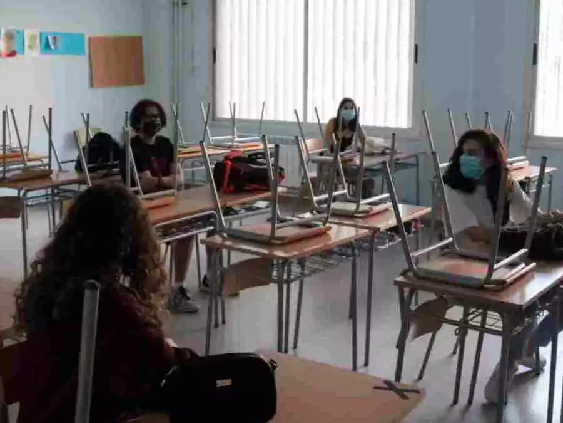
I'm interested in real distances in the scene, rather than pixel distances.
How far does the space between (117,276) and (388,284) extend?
128 inches

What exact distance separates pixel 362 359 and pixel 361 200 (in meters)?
0.71

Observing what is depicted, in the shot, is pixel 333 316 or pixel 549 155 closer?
pixel 333 316

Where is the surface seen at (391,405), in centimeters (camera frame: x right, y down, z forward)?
(21, 37, 153)

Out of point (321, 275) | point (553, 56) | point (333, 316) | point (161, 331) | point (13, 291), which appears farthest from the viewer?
point (553, 56)

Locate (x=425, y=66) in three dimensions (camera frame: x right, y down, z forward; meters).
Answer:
(1.17, -1.18, 6.47)

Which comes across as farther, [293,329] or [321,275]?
[321,275]

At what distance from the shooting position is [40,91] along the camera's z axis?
698 centimetres

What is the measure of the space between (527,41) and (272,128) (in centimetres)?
248

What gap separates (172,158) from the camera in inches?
184

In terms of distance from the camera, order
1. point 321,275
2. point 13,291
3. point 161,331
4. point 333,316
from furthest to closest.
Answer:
point 321,275 → point 333,316 → point 13,291 → point 161,331

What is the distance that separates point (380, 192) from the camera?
662 cm

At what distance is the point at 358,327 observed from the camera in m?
3.88

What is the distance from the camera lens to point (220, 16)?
7.72 m

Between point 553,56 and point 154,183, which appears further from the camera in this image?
point 553,56

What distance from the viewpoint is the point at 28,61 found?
6.83 m

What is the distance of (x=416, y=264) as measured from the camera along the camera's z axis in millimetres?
2509

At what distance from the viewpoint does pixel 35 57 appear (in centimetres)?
689

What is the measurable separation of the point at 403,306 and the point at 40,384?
1.33 m

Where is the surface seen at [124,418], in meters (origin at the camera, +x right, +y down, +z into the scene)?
(-0.30, 0.40, 1.50)

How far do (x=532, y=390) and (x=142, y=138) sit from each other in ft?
8.35

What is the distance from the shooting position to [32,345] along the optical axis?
58.8 inches

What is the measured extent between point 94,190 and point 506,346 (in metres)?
1.25
